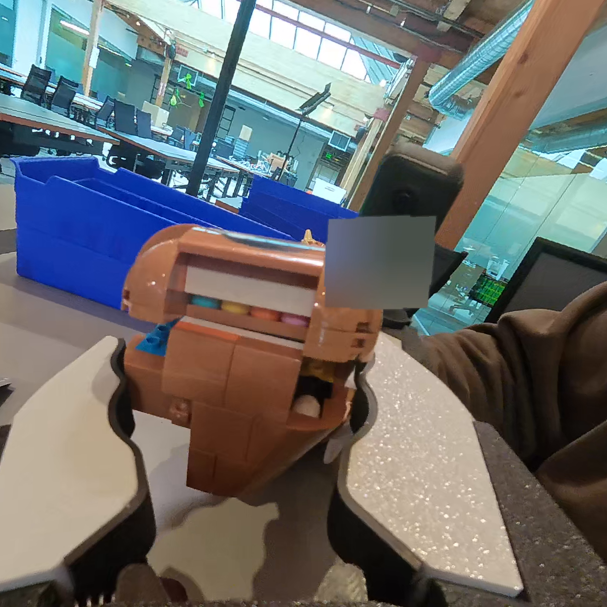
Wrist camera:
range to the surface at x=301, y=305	4 inches
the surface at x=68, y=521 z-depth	2 inches
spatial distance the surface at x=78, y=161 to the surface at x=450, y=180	16 inches
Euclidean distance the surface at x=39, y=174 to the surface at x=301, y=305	15 inches
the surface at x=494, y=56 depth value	176 inches
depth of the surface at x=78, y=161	18 inches
